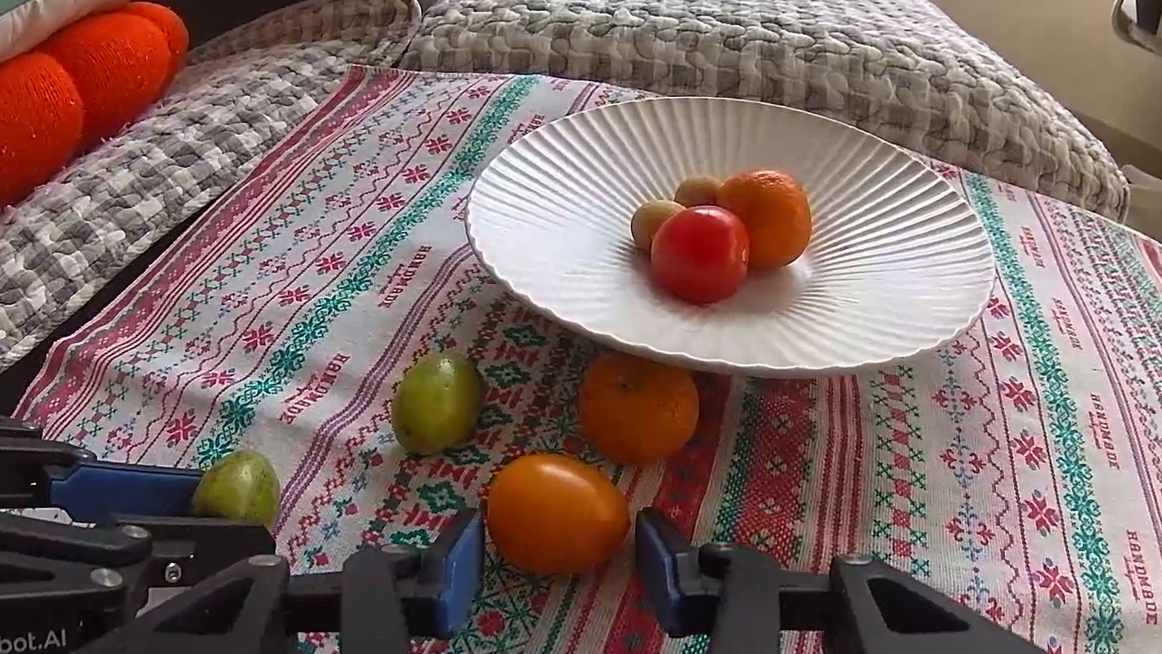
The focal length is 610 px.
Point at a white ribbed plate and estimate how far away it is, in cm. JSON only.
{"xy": [895, 270], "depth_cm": 20.9}
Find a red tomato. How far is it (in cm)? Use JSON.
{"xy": [701, 248], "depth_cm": 21.0}
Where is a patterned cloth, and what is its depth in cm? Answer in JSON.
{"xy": [863, 54], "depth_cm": 34.0}
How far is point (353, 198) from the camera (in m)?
0.316
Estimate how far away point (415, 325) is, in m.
0.232
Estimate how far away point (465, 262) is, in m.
0.258
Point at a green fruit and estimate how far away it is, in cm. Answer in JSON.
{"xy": [439, 395], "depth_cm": 18.2}
